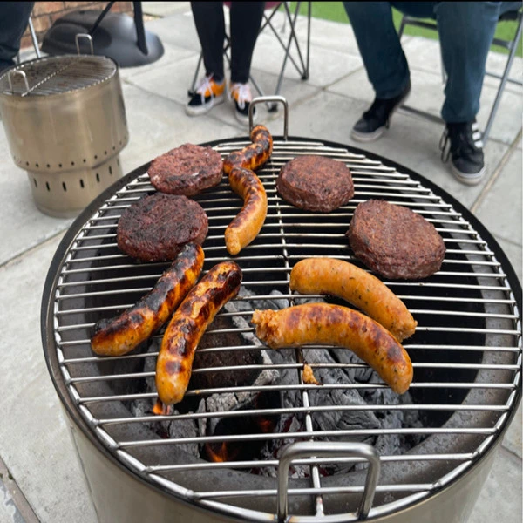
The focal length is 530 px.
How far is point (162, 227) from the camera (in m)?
0.600
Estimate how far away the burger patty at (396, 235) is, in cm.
60.0
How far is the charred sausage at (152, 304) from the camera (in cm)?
49.4
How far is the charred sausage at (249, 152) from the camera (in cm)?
70.8
